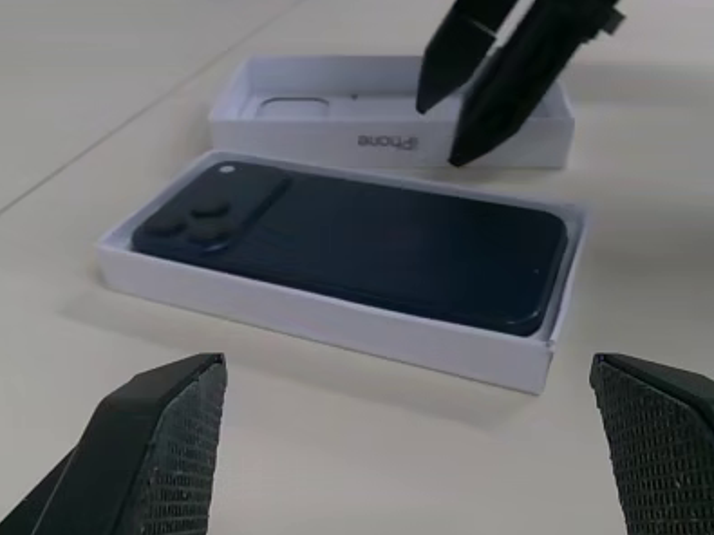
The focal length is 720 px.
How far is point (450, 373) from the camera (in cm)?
23.9
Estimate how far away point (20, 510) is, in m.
0.066
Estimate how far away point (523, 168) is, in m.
0.354
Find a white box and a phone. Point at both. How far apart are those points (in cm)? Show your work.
White box: at (507, 360), depth ≈ 22.6 cm
Phone: at (228, 215), depth ≈ 27.8 cm
Gap in the image plane ≈ 11.0 cm
Depth gap = 27.8 - 22.6 = 5.2 cm
Straight-line distance = sqrt(gap in the image plane^2 + depth gap^2) = sqrt(11.0^2 + 5.2^2) = 12.2 cm
